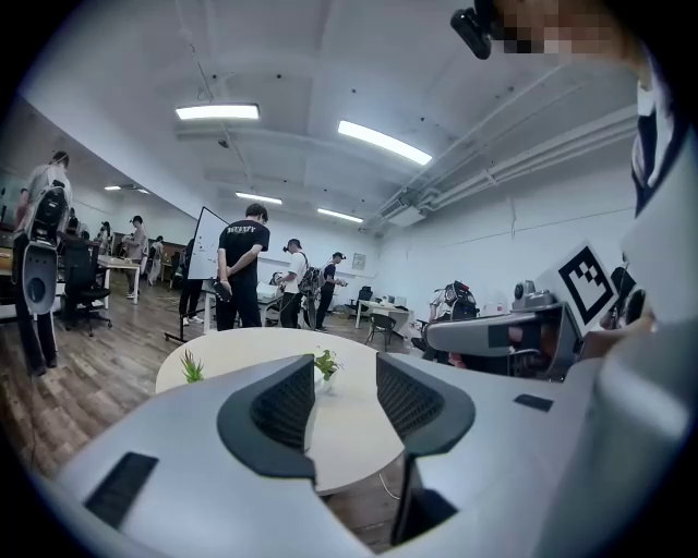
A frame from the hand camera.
the whiteboard at 206,242 compared to point 236,144, nearer: the whiteboard at 206,242
point 452,178 depth estimate: 2.44 metres
distance camera to point 404,198: 3.20 metres
point 247,144 distance to camera: 2.30 metres
range to point 380,261: 5.53 metres
distance point 343,122 to point 380,261: 4.43 metres
